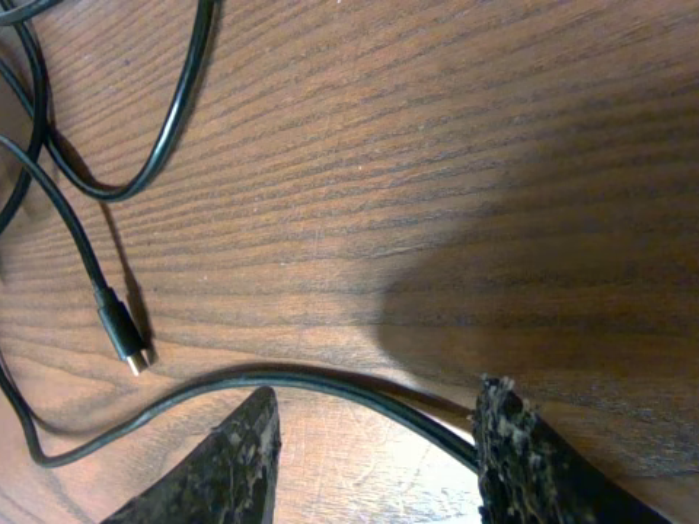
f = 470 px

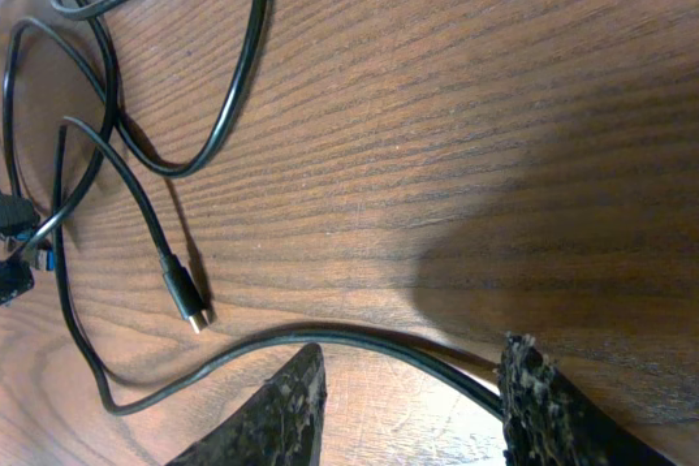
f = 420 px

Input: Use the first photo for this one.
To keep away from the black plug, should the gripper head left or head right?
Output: right
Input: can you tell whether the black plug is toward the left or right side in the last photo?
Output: left
